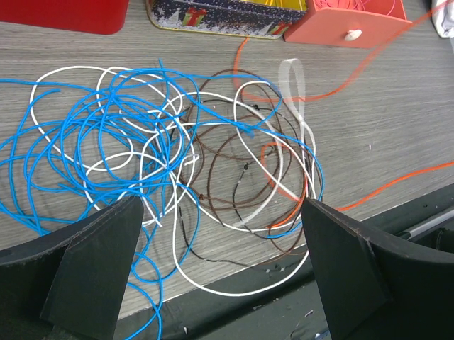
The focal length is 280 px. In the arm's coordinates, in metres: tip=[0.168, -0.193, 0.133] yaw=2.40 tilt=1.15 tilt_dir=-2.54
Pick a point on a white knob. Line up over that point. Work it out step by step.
White knob: pixel (353, 35)
Spot straight below the gripper: (166, 215)
Error right in the picture ~ 0.229 m
Error up in the picture ~ 0.241 m
Picture right, in the arm's axes = (cos(yaw), sin(yaw)) = (cos(2.40), sin(2.40)) = (-0.737, 0.675)
Picture up, in the arm's axes = (-sin(yaw), cos(yaw)) = (-0.675, -0.737)
Move = error right * picture right + error up * picture up = 0.229 * (-0.737, 0.675) + 0.241 * (-0.675, -0.737) = (-0.331, -0.023) m
Target = tip + move = (0.168, -0.193) + (-0.331, -0.023) = (-0.163, -0.216) m
Length of the move = sqrt((-0.331)**2 + (-0.023)**2) = 0.332 m
Lined up to begin with (within 0.02 m)? 0.332 >= 0.02, so no
